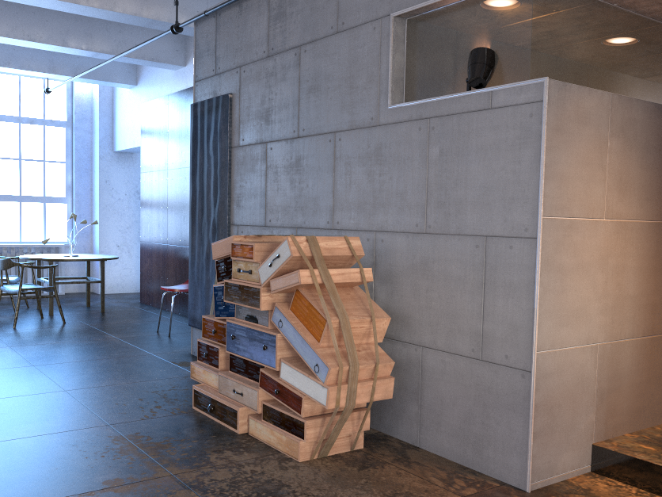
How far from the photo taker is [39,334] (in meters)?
8.22

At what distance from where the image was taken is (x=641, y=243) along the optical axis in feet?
13.3

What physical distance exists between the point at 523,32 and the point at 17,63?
8922 millimetres

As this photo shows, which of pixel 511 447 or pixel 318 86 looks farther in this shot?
pixel 318 86

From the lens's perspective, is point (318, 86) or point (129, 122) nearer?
point (318, 86)

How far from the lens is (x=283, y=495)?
11.6 ft

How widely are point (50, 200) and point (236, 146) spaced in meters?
7.36

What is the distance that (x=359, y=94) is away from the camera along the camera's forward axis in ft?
15.8

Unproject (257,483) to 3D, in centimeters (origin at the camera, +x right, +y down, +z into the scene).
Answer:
(-39, 124, 370)

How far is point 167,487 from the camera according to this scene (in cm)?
363

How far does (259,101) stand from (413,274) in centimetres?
243

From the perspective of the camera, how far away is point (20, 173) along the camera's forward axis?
12.2m

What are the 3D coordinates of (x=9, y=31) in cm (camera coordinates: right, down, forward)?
(-383, -258, 868)

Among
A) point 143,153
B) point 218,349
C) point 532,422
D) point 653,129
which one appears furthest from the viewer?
point 143,153

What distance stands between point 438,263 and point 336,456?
130cm

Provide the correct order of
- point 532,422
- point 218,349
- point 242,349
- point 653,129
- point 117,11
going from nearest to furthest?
1. point 532,422
2. point 653,129
3. point 242,349
4. point 218,349
5. point 117,11

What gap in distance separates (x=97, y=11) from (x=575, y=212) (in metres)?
5.69

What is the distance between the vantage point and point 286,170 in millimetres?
5631

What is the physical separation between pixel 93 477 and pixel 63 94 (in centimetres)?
1020

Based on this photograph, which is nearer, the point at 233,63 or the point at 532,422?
the point at 532,422

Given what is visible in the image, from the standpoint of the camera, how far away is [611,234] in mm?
3898

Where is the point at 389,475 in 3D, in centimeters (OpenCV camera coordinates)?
(32, 125, 381)

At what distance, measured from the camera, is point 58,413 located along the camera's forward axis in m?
4.99
